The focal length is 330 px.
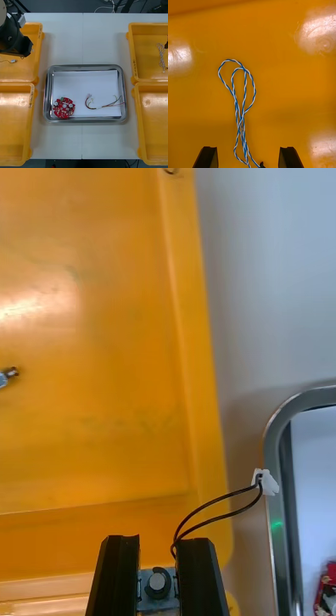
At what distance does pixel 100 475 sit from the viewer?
0.828 ft

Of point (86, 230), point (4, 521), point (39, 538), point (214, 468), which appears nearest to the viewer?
point (214, 468)

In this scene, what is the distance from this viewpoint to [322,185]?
0.207m

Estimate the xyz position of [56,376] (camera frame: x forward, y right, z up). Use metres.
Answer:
(0.233, -0.078, 0.011)

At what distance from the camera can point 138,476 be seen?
9.95 inches

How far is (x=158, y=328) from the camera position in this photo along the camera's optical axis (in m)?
0.226

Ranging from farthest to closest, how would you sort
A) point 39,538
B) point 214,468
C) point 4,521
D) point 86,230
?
point 4,521, point 39,538, point 86,230, point 214,468

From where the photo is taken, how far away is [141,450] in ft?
0.811

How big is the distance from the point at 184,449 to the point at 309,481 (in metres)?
0.098

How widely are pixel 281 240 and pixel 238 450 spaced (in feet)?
0.483

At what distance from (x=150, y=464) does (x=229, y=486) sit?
6.3 centimetres

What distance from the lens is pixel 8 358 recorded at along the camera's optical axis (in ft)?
0.754

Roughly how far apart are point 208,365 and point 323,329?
0.360 ft

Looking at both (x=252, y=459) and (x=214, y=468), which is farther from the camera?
(x=252, y=459)

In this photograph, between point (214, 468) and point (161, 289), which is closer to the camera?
point (214, 468)

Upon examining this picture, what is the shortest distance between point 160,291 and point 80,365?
0.075 metres

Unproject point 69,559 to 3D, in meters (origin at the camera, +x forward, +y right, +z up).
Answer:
(0.208, -0.062, -0.106)

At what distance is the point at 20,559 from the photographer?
0.700 ft

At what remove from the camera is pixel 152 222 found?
0.687ft

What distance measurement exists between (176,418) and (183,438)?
1.6cm

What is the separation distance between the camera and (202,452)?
0.581 feet

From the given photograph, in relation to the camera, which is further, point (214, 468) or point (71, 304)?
point (71, 304)

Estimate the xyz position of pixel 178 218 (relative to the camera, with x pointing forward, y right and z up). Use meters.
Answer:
(0.150, 0.005, 0.078)
